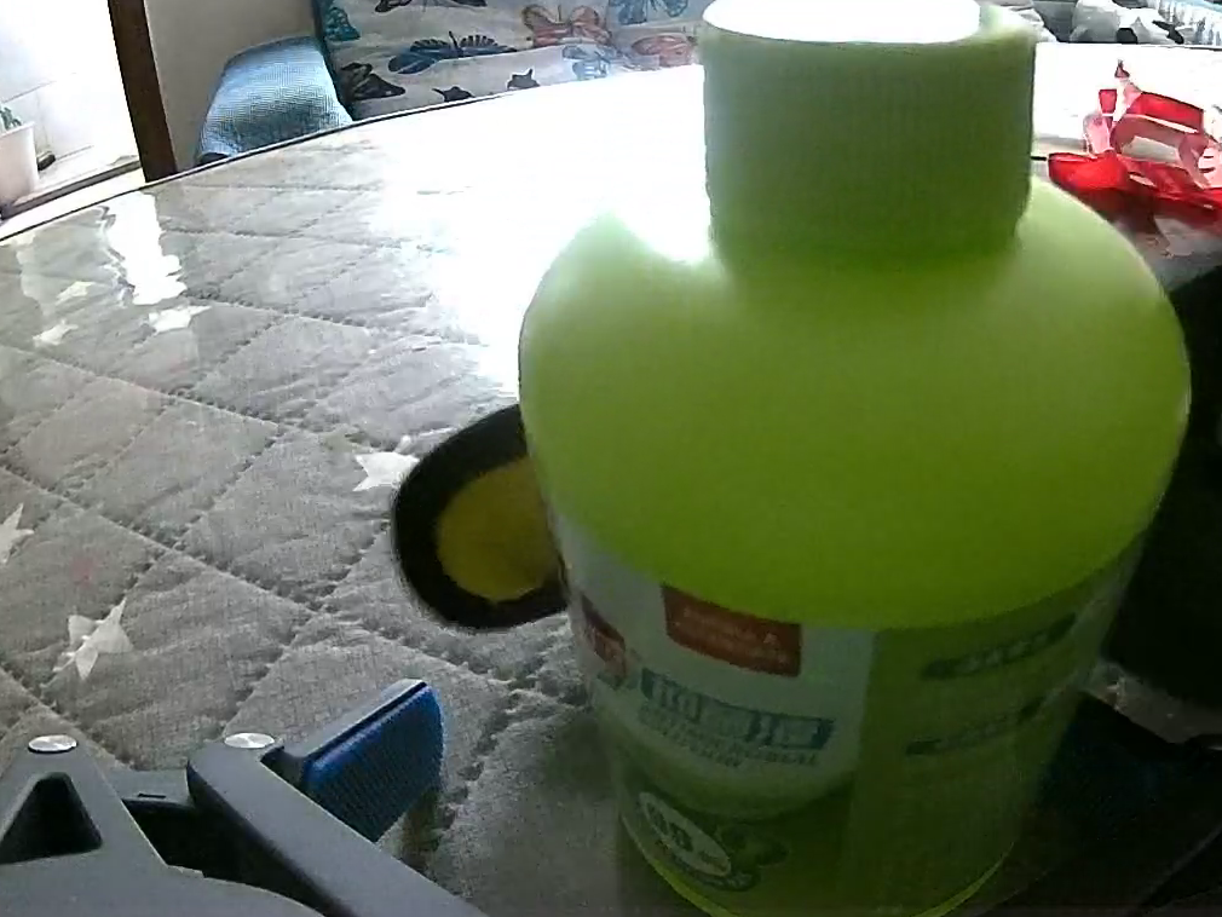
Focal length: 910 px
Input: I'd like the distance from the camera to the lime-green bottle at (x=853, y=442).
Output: That's 7.4 cm.
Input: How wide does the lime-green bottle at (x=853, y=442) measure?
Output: 6.4 cm or so.
